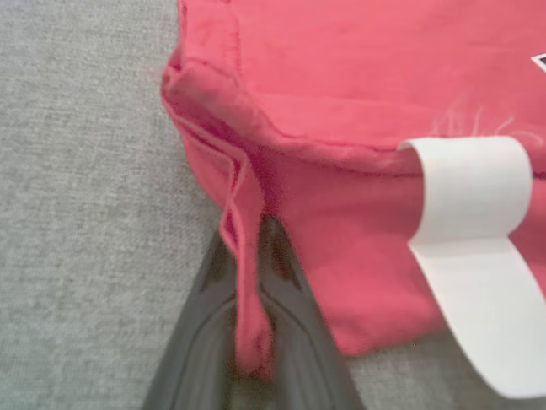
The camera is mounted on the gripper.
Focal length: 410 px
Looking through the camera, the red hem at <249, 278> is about 0.08 m away.
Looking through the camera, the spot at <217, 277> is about 0.08 m away.
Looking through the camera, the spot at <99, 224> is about 0.09 m away.
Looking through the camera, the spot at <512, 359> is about 0.08 m away.
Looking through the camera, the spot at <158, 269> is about 0.09 m away.
